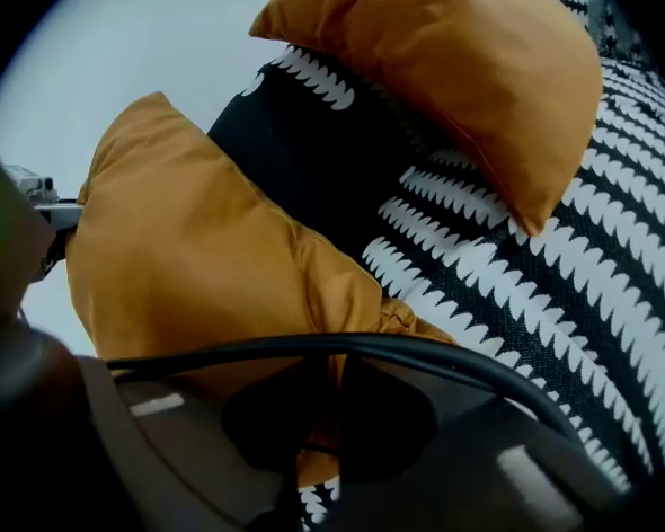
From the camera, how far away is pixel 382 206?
0.282m

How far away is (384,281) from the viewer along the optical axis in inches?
8.22

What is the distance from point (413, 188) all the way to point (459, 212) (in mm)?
100

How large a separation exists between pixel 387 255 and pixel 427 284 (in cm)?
7.3

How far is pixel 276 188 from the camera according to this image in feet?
0.777

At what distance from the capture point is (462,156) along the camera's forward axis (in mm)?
185

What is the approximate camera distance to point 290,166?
225 millimetres

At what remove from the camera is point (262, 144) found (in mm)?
202

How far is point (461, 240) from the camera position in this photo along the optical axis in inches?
6.15

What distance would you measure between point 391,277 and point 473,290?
9.5 centimetres

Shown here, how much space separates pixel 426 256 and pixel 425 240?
0.075 ft

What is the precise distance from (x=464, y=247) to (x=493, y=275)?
43 millimetres

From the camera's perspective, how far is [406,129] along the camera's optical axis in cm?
22.1

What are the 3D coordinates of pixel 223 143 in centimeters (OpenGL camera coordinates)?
(-15.9, 17.9, -19.5)

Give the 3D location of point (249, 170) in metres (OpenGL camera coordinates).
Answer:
(-0.119, 0.137, -0.215)

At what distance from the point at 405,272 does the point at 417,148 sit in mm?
226

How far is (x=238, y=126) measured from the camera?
18.6 centimetres

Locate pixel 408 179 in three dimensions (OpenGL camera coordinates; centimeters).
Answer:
(13.0, 15.0, -26.2)
